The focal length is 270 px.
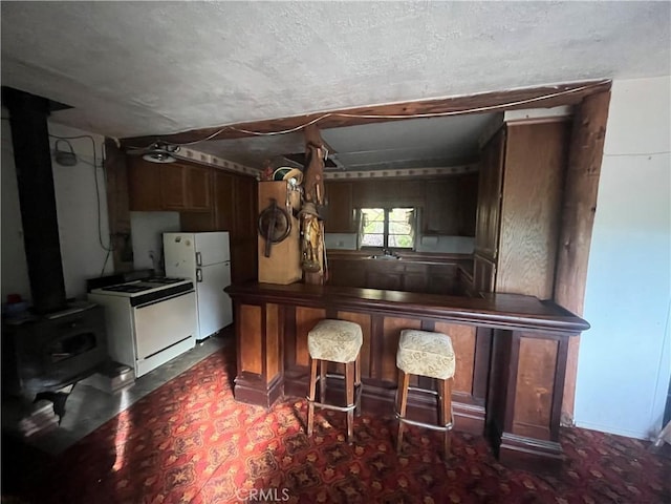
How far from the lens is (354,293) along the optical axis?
204 centimetres

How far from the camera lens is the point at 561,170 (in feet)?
6.59

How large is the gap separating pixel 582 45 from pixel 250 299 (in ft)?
8.24

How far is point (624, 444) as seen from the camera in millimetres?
1837

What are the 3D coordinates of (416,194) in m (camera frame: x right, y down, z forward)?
(1.34, -0.95, 4.51)

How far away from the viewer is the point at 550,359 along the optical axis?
1659 mm

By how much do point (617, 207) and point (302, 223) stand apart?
2172 mm

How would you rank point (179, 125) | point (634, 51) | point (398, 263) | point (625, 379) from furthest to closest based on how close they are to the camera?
point (398, 263), point (179, 125), point (625, 379), point (634, 51)

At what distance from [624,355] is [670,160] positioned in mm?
1293

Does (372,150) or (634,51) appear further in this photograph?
(372,150)

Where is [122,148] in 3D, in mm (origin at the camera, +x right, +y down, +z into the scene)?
(-2363, -1144, 3018)

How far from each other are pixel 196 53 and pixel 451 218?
12.9 feet

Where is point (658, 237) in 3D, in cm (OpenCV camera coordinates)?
(208, -9, 175)

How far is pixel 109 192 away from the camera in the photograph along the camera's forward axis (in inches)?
116

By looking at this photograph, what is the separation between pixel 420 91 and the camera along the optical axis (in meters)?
1.88

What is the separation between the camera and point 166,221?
3.69m

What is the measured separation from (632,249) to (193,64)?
295cm

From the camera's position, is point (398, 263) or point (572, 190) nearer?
point (572, 190)

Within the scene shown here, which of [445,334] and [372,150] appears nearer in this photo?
[445,334]

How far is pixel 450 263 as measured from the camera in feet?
13.1

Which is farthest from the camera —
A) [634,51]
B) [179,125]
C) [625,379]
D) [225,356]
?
[225,356]

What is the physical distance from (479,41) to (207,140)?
8.13 feet

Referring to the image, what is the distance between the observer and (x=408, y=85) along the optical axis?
179cm
